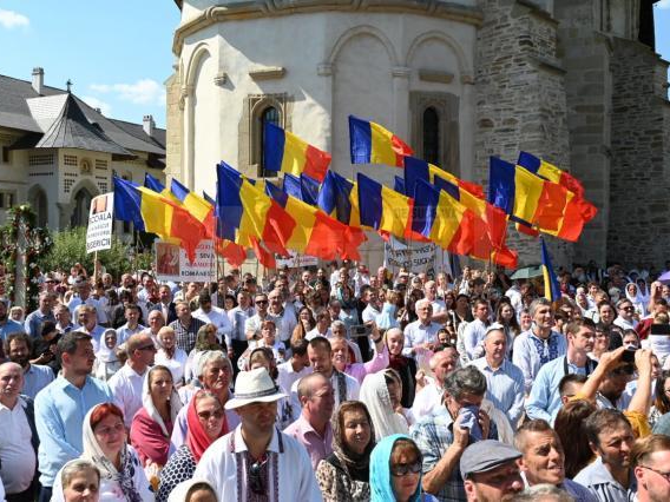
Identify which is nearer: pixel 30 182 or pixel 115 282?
pixel 115 282

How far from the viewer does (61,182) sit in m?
48.2

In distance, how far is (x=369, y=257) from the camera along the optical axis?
79.0 feet

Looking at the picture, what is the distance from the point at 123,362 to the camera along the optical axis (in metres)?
9.13

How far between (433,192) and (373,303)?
7.54 ft

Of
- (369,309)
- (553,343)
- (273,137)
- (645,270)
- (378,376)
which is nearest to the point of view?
(378,376)

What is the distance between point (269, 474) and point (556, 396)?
10.2 feet

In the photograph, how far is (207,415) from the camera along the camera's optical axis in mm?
5442

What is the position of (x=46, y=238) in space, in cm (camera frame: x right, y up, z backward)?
(-584, 25, -1821)

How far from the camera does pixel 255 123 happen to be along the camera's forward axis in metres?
25.0

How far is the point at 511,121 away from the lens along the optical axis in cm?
2519

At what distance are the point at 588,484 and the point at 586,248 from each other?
2527 cm

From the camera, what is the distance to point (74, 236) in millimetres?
33525

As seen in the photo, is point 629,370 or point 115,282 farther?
point 115,282

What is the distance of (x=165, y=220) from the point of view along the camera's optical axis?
1544cm

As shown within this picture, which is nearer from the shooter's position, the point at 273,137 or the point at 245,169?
the point at 273,137

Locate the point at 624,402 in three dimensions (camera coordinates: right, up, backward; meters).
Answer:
(2.19, -1.15, -6.81)

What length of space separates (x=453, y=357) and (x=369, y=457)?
2051 mm

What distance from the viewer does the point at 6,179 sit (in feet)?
158

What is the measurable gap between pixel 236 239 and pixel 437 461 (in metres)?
10.5

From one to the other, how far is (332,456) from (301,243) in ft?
34.3

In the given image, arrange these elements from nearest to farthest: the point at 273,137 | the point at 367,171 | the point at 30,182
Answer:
the point at 273,137, the point at 367,171, the point at 30,182

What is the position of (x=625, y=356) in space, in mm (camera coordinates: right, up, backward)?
(2003, -727, -6211)
